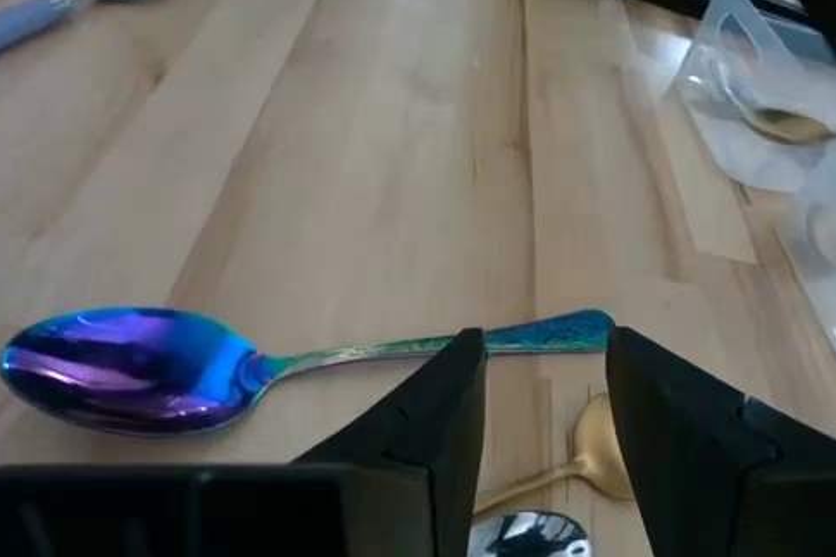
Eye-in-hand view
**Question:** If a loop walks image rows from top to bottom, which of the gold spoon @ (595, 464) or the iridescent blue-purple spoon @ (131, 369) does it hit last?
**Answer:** the gold spoon

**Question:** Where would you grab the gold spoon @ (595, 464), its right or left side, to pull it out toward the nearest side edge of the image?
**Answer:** right

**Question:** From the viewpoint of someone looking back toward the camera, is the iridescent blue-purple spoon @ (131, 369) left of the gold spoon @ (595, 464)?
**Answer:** no

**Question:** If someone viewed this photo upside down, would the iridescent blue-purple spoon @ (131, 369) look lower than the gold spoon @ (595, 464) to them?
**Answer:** yes

